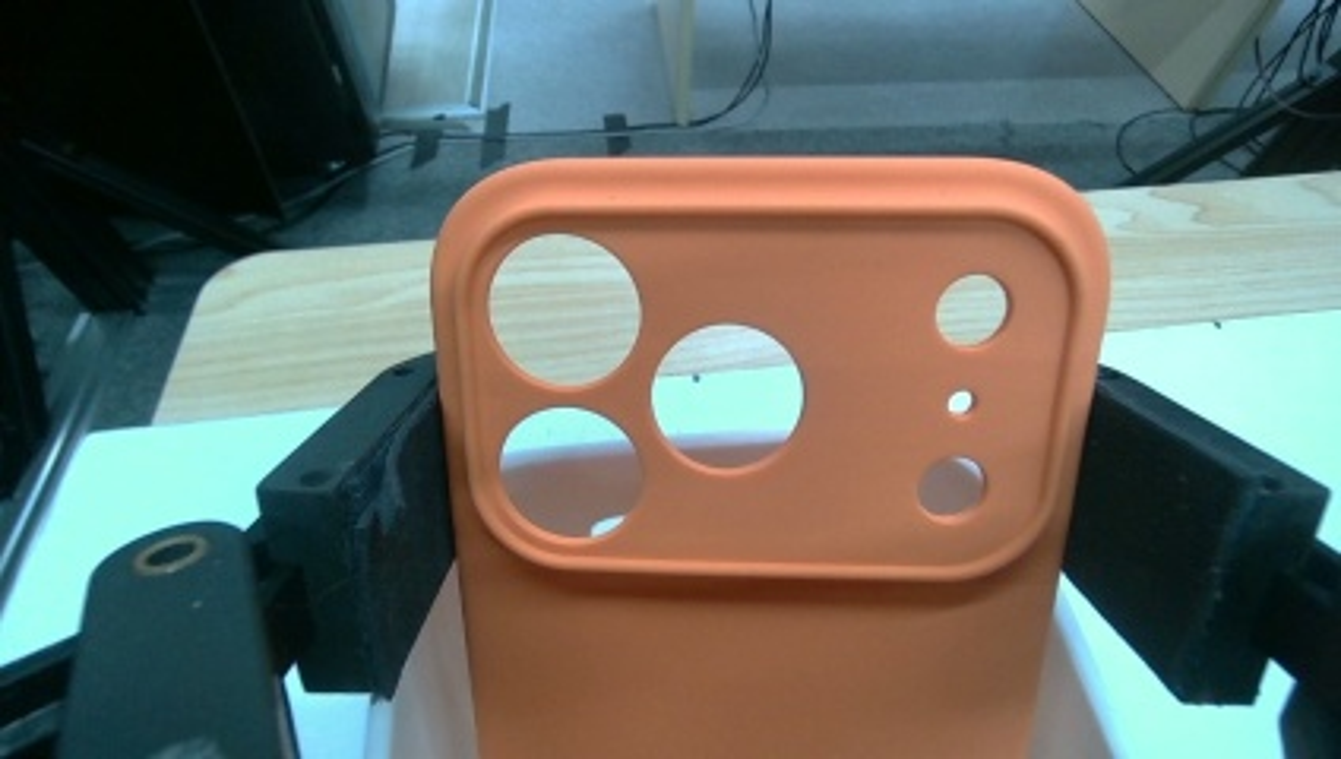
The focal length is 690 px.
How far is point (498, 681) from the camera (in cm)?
9.3
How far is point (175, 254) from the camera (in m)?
1.209
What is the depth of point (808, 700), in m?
0.092
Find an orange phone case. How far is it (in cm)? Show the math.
Location: (798, 618)
Endpoints: (450, 458), (1076, 458)
Apparent size = 1076 - 450 = 626 px
Physical size ≈ 7.7 cm
Depth = focal length × physical size / apparent size = 690 × 7.7 / 626 = 8.5 cm
